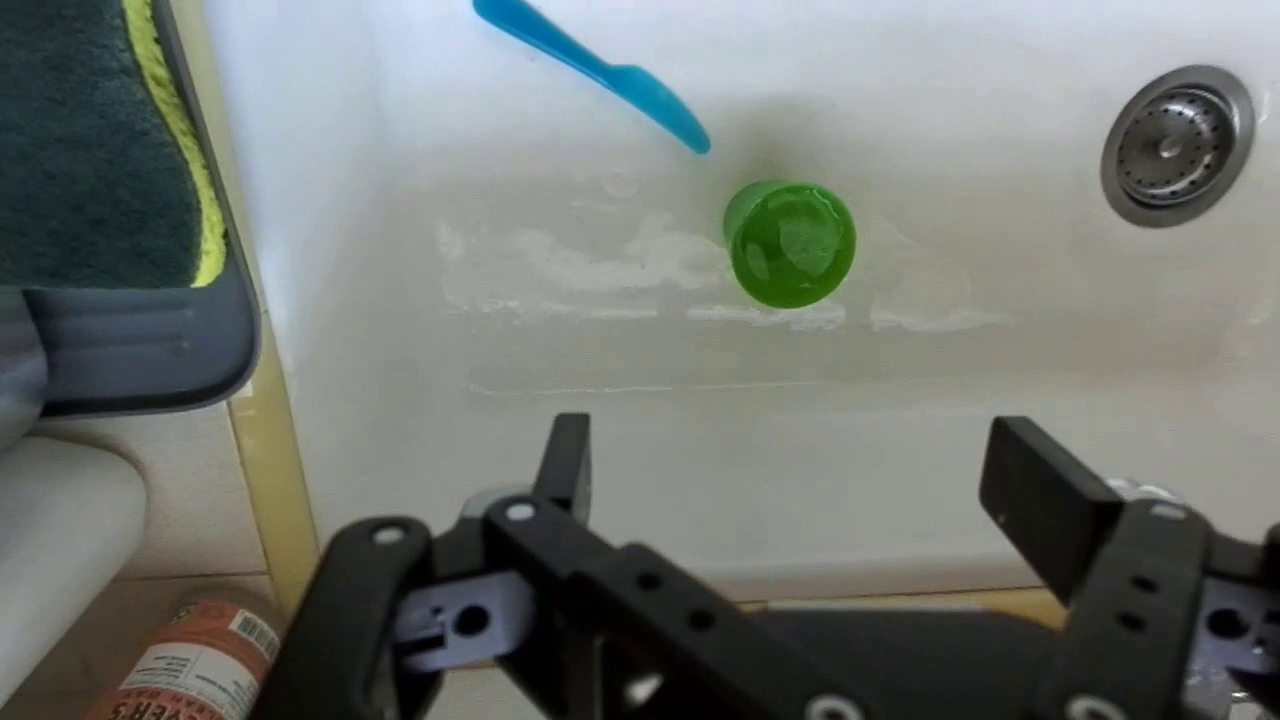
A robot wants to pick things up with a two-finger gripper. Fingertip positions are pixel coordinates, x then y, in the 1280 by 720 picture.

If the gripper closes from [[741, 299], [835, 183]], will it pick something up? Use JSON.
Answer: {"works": true}

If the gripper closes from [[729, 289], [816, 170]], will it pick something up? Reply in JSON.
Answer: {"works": true}

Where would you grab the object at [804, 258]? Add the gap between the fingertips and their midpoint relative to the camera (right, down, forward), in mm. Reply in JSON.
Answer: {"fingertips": [[739, 297], [830, 180]], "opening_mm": 90, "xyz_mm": [87, -77, 459]}

